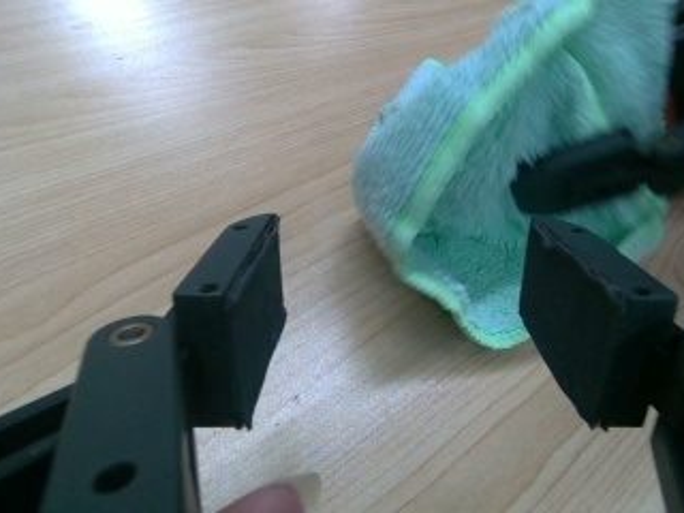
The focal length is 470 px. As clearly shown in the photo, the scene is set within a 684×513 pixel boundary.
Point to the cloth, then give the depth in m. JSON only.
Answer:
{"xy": [499, 140], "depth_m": 0.149}

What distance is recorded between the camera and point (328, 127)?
0.741ft

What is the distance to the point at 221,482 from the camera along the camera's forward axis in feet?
0.44

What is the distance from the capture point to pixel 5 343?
155mm

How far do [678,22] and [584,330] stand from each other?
153mm

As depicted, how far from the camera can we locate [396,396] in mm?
152

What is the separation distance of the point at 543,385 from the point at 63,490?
5.82 inches

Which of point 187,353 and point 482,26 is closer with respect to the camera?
point 187,353

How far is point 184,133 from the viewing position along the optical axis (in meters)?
0.22

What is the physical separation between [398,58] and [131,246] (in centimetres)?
17.9

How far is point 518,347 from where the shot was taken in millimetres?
165

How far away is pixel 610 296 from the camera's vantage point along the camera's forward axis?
73mm

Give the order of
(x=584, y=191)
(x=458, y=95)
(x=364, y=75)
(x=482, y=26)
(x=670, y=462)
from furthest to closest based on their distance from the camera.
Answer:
1. (x=482, y=26)
2. (x=364, y=75)
3. (x=584, y=191)
4. (x=458, y=95)
5. (x=670, y=462)

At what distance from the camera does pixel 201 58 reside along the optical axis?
25.0cm

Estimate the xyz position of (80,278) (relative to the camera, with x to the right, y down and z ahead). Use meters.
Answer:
(-0.092, 0.008, 0.170)

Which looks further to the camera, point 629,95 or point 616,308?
point 629,95

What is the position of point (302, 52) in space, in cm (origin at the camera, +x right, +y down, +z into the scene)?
(-2.2, -11.4, 26.1)

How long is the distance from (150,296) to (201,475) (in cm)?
6.5
